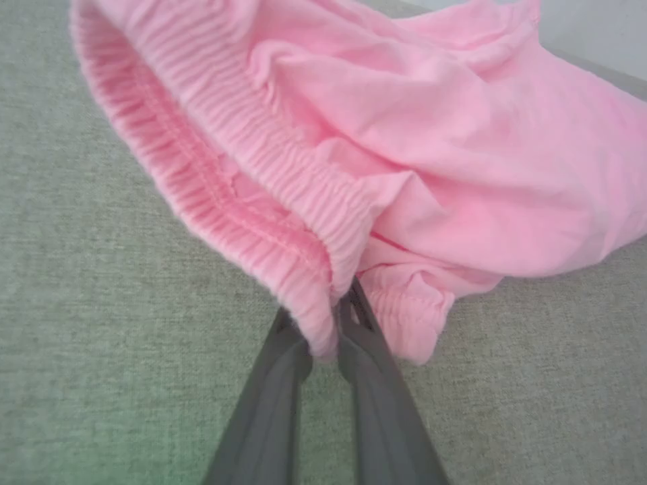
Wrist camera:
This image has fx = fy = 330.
Give me the depth of the surface at (519, 232). (in inches) -> 4.6 inches
Judge whether the surface at (56, 196) lies more than 7.3 inches away from the camera. Write 1 for yes and 0 for no. -> 0
Distance from the surface at (56, 196) to the surface at (15, 52) (inches)? -> 3.2 inches
What is the distance between the camera and the surface at (76, 357) (inches)? -> 3.6 inches
Does the surface at (15, 52) fall at a range of less than 2.2 inches from the camera? Write 1 for yes and 0 for no. -> 0
I'd like to know the distance between the surface at (69, 397) and the surface at (519, 232). (in inches) -> 5.8 inches
